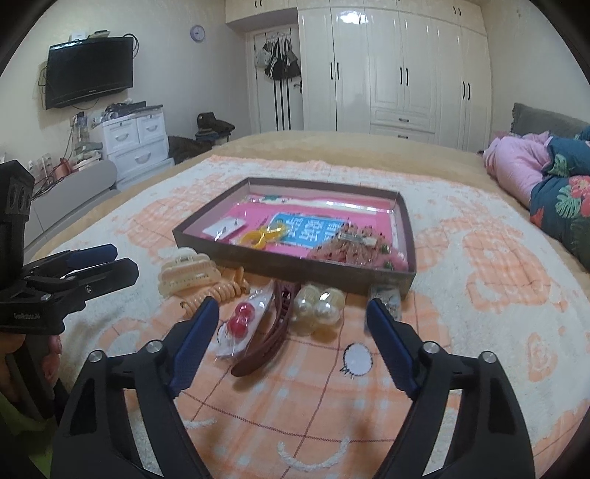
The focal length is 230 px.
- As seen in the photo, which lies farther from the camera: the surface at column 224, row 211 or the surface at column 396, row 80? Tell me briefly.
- The surface at column 396, row 80, it's more distant.
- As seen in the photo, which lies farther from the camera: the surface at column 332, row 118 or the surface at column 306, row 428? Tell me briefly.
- The surface at column 332, row 118, it's more distant.
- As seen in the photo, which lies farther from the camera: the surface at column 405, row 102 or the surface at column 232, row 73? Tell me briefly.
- The surface at column 232, row 73, it's more distant.
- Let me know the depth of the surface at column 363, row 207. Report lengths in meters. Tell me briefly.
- Depth: 0.39 m.
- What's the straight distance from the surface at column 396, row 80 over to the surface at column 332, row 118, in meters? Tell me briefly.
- Around 0.92 m, point to point.
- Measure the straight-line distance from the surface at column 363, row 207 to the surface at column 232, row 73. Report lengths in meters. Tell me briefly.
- Around 3.18 m.
